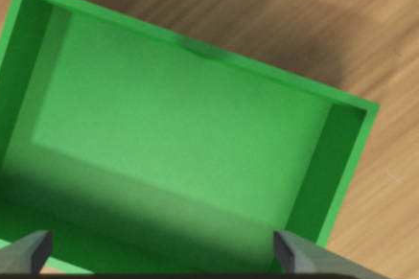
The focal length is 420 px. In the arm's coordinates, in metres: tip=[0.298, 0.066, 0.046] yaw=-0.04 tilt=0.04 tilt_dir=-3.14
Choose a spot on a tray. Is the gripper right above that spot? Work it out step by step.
Tray: at (148, 146)
Where the gripper would land: (169, 176)
Gap right in the picture ≈ -0.011 m
Gap up in the picture ≈ 0.014 m
Picture right, in the arm's axes = (cos(yaw), sin(yaw)) = (cos(-0.04), sin(-0.04)) = (0.999, -0.040)
Picture up, in the arm's axes = (-sin(yaw), cos(yaw)) = (0.040, 0.999)
Move = gap right × picture right + gap up × picture up = -0.011 × (0.999, -0.040) + 0.014 × (0.040, 0.999) = (-0.010, 0.014) m
Goal = tip + move = (0.298, 0.066) + (-0.010, 0.014) = (0.288, 0.080) m
Length of the move = √((-0.010)² + 0.014²) = 0.017 m
Lined up (within 0.02 m)? 0.017 < 0.02, so yes
